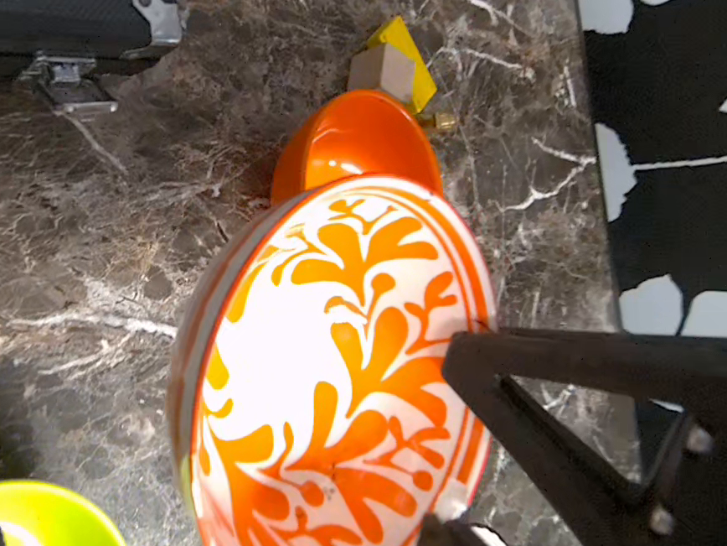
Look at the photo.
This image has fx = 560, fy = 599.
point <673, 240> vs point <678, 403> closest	point <678, 403>
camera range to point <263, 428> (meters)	0.175
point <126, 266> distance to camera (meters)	0.260
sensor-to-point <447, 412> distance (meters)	0.198
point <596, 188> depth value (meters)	0.636
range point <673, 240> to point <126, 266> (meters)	0.602
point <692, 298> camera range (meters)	0.695
